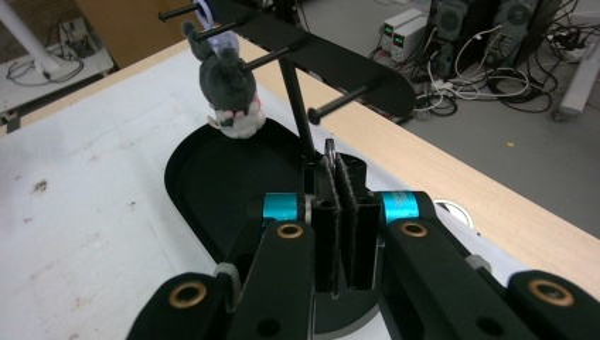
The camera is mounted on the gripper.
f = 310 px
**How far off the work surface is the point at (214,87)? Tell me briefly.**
Measured up from the work surface, the point at (214,87) is at 11.3 cm.

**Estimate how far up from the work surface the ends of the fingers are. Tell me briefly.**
The fingertips are 19.1 cm off the work surface.

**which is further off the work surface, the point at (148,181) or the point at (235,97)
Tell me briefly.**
Of the point at (148,181) and the point at (235,97), the point at (235,97) is higher.

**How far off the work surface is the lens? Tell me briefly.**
The camera is 28.2 cm above the work surface.

